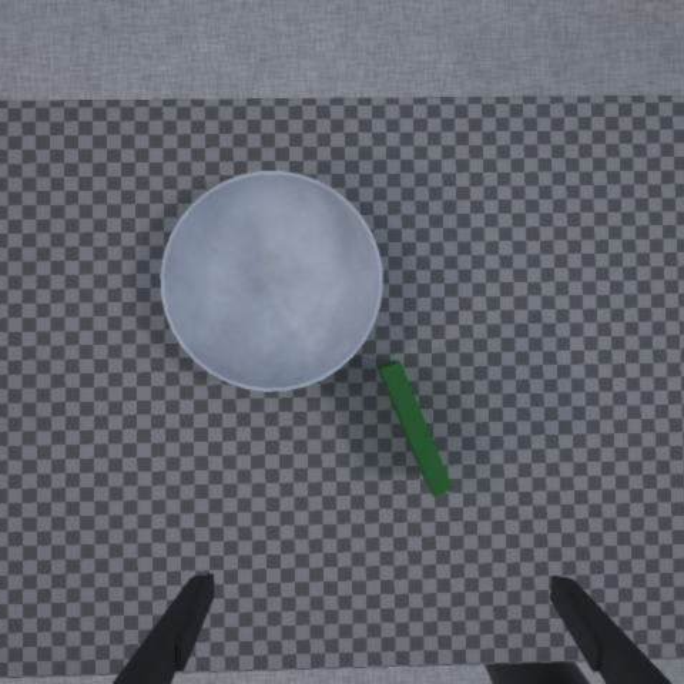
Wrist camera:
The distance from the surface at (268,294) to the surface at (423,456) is 205 millimetres.
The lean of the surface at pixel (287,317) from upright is 90°.
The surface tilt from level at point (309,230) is 30°.
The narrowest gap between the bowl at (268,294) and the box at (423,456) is 23 millimetres.
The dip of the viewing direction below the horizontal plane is 88°.
